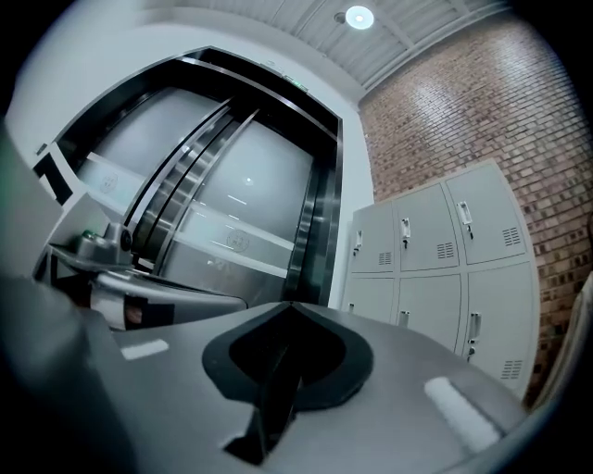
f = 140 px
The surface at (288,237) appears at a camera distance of 37 in.
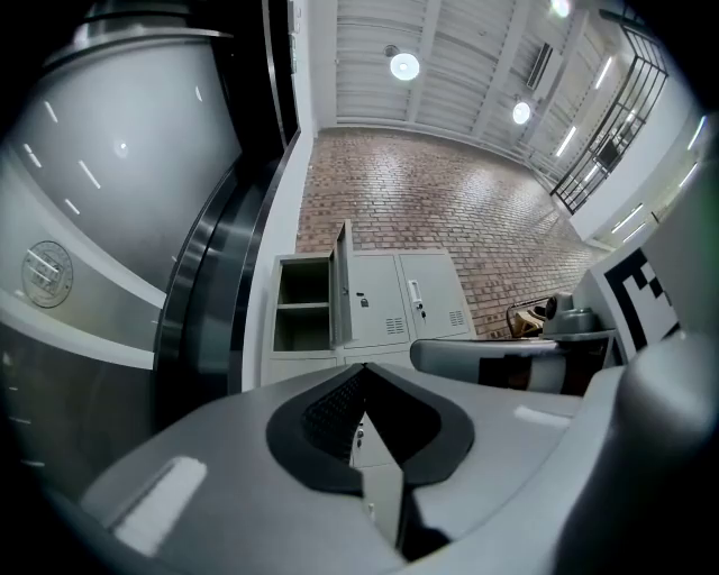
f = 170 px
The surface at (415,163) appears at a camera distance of 81 in.
